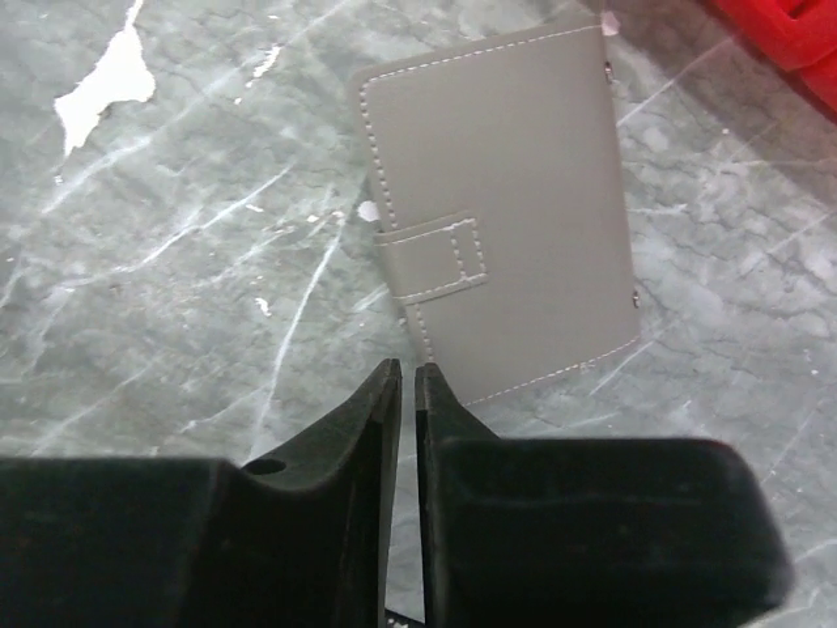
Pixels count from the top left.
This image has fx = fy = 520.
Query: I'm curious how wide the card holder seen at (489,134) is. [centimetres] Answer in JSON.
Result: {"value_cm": 8.0}
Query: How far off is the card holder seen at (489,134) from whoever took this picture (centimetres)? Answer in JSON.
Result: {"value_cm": 15.4}
